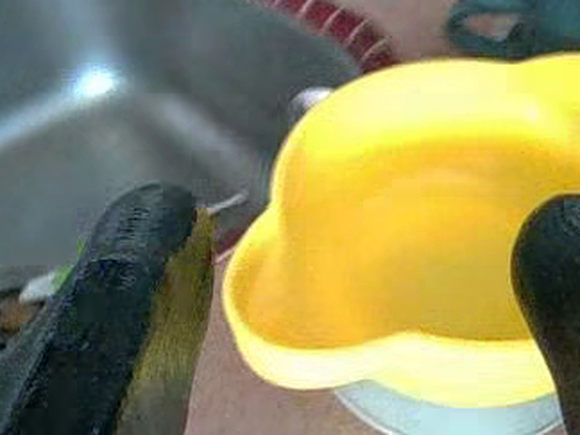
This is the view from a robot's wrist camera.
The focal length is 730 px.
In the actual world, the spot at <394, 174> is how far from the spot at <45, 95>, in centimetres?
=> 38.9cm
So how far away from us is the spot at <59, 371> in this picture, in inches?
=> 2.6in
